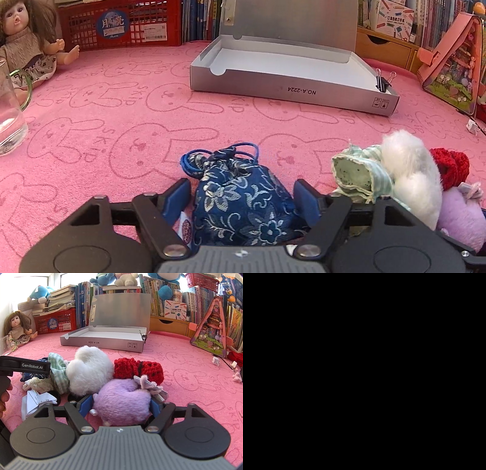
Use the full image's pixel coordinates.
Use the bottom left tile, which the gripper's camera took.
* **the white fluffy toy seen at (89, 376) to the purple plush toy seen at (123, 403) dist:** 0.064 m
* **distance between pixel (133, 413) and pixel (200, 371):** 0.233 m
* **the purple plush toy seen at (123, 403) depth:** 0.119 m
* **viewer distance to the white fluffy toy seen at (89, 376):** 0.155 m
* **estimated depth of pixel (200, 371):** 0.237 m
